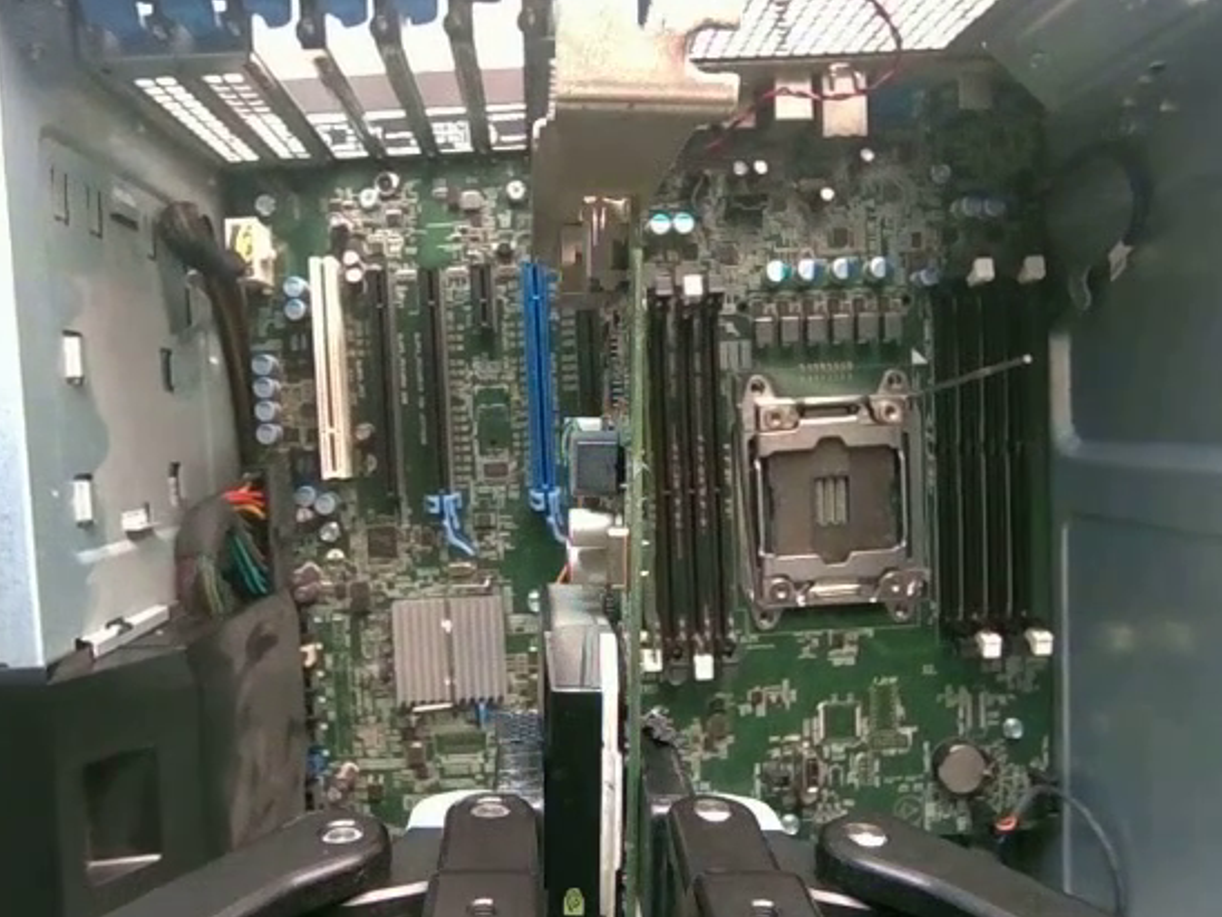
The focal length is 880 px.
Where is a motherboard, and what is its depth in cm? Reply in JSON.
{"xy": [826, 425], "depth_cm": 35.1}
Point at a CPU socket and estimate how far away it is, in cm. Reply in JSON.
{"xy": [830, 476], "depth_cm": 35.5}
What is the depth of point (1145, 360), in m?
0.302
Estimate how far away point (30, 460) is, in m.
0.212
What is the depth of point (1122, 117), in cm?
29.7
